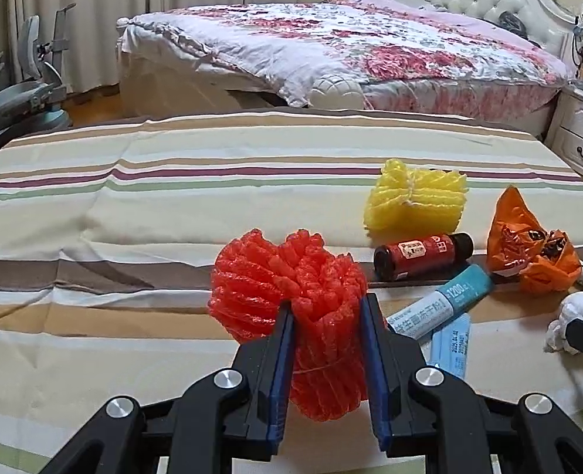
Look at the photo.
<question>How much distance separates the camera from the spot at <68, 276>?</question>
<answer>21.4 cm</answer>
<question>Work out how far the spot at <124, 300> is from the camera's viewpoint.</question>
<answer>20.4 cm</answer>
<question>What's the range from the camera to the spot at <329, 202>?</question>
<answer>28.7 cm</answer>
<question>distance camera the spot at <240, 447></question>
<answer>6.5 cm</answer>
<question>Compared with the spot at <109, 276>, is the spot at <285, 175> closer to the camera?</question>
<answer>no</answer>
